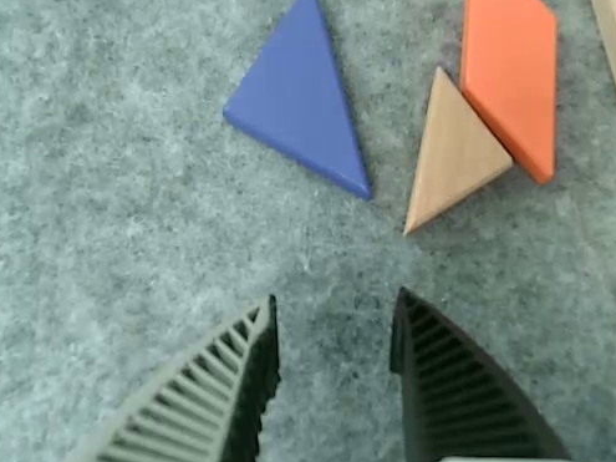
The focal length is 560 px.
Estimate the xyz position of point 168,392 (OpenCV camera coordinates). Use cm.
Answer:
(-2.4, 2.7, 9.7)

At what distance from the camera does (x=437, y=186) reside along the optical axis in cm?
15.0

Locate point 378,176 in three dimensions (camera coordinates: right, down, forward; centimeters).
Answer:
(2.0, -1.6, 16.1)

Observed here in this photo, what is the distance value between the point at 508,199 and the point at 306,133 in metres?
0.059

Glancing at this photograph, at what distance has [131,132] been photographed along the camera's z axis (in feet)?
0.541

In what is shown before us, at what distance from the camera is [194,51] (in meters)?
0.171

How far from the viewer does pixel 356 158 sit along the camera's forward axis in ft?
0.506

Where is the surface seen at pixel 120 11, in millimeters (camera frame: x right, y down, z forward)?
(-57, -66, 174)

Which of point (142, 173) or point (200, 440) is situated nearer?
point (200, 440)

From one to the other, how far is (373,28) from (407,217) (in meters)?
0.060

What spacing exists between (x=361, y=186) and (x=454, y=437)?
0.263ft

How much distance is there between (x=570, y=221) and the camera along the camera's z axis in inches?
6.13

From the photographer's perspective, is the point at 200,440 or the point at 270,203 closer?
the point at 200,440

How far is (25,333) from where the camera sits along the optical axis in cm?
15.6

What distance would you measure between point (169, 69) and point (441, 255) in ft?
0.315

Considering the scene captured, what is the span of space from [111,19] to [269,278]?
0.093 m

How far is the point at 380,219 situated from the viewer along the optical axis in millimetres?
158

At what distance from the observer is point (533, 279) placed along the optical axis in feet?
0.502

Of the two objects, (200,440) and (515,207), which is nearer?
(200,440)

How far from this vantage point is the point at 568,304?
152 millimetres
